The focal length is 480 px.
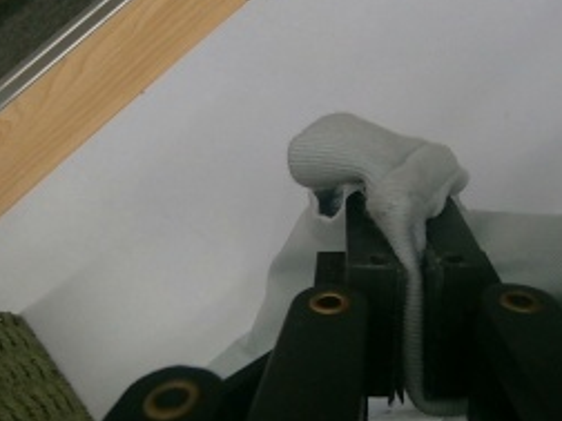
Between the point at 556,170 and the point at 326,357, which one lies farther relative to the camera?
the point at 556,170

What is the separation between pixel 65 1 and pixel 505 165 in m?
1.321

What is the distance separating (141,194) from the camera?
0.384 m

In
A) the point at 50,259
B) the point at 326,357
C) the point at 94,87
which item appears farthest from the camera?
the point at 94,87

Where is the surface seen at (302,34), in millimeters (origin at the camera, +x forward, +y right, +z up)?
(386, 18, 142)

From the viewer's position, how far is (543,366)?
0.183 ft

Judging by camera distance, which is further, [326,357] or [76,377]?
[76,377]

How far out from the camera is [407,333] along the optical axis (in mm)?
84

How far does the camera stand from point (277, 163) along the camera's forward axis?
14.41 inches

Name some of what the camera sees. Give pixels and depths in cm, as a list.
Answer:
- garment (378, 170): 9.5 cm

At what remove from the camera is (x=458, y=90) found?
34.8cm

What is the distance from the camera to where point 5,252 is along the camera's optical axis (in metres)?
0.397

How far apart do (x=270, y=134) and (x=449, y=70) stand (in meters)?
0.145

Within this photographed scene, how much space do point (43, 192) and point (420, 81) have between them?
30.6cm

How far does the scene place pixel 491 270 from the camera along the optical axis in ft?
0.249

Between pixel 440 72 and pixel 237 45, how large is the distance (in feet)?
0.539

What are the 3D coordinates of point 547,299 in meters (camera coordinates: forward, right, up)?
(0.069, 0.040, -0.014)

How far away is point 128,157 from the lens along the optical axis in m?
0.394
